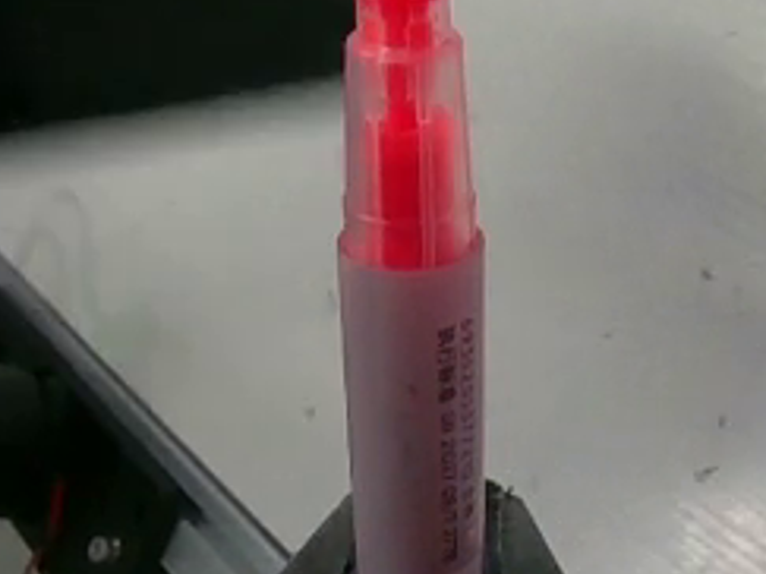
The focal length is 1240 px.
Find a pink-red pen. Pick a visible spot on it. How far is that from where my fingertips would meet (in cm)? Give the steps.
Where the fingertips would meet: pixel (434, 519), depth ≈ 14.9 cm
Pink-red pen: pixel (408, 190), depth ≈ 8.6 cm
Forward = object depth - fingertip depth = 8.6 - 14.9 = -6.3 cm
Right of the fingertips ≈ 0.0 cm
Down from the fingertips ≈ -3.1 cm
Total distance = sqrt(forward^2 + right^2 + down^2) = sqrt((-6.3)^2 + 0.0^2 + (-3.1)^2) = 7.0 cm
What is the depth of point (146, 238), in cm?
53.1
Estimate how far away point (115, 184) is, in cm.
55.1
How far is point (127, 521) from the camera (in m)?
0.490
